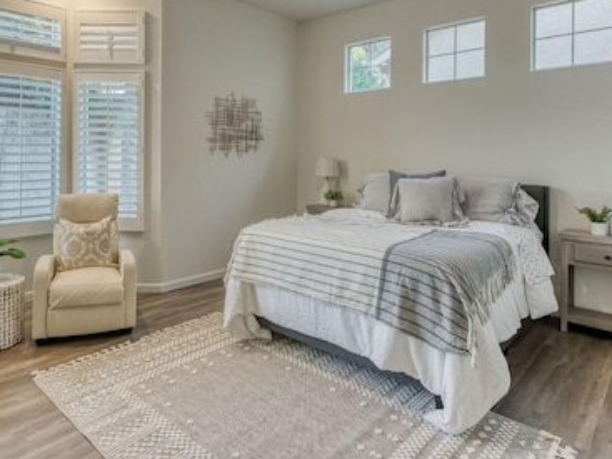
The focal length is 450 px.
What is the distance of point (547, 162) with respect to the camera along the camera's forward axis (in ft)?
13.9

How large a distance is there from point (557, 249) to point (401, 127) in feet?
6.08

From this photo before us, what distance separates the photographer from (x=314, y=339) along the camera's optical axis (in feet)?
10.0

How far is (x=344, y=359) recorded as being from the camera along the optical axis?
3063 mm

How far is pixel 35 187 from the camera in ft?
12.7

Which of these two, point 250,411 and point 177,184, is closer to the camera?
point 250,411

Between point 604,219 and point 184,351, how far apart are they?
11.0 ft

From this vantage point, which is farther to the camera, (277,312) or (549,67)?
(549,67)

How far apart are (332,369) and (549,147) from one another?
9.18ft

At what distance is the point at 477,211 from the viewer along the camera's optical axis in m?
4.05

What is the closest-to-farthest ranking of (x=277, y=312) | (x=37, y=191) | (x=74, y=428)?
(x=74, y=428) < (x=277, y=312) < (x=37, y=191)

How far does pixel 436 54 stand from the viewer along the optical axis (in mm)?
4781

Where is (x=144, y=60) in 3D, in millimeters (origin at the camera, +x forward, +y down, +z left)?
(4113, -1682, 1617)

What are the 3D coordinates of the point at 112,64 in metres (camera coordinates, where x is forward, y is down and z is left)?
(4.07, -1.65, 1.93)

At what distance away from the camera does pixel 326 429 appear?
7.83 ft

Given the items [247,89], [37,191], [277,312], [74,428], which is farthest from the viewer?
[247,89]

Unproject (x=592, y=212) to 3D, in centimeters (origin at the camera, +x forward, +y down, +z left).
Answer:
(395, -16, -222)

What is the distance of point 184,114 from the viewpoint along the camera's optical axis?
4440 mm

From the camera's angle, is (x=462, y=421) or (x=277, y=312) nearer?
(x=462, y=421)

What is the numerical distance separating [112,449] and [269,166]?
3.95 meters

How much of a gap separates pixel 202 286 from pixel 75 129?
6.83ft

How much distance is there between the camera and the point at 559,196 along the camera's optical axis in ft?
13.8

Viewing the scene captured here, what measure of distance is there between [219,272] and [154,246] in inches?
35.5
